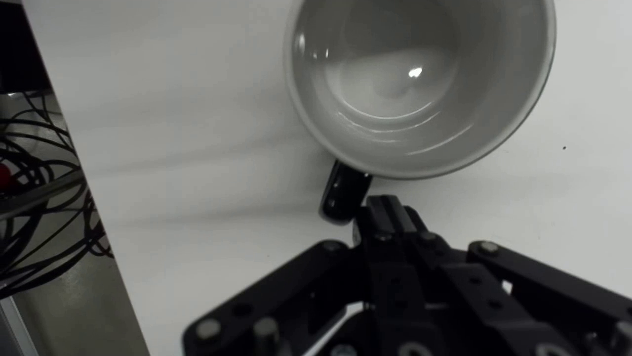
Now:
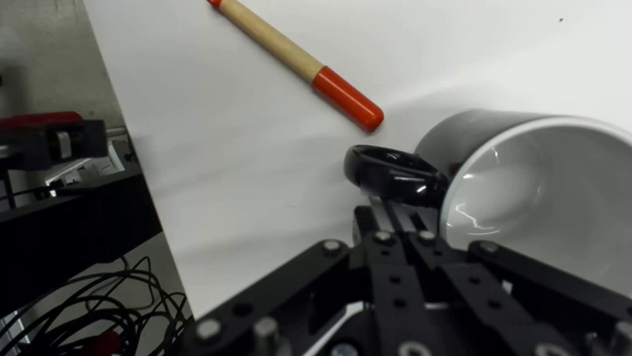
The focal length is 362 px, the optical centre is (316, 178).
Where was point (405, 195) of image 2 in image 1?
moved
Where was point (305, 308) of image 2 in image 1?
on the gripper
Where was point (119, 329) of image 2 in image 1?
[21, 175]
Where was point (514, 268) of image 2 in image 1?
on the gripper
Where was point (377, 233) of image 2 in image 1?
on the gripper
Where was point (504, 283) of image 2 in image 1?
on the gripper
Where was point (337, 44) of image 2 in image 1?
out of view
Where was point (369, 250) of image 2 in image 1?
on the gripper
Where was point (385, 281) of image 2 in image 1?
on the gripper
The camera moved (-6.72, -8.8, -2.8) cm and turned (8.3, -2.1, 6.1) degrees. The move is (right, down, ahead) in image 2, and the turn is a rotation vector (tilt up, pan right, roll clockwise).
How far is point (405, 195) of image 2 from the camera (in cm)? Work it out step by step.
Same point in image 1: it moved, so can't triangulate
Estimated depth: about 16.3 cm
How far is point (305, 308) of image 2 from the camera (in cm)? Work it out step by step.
Same point in image 1: it moves with the camera, so can't triangulate
Estimated depth: about 10.2 cm
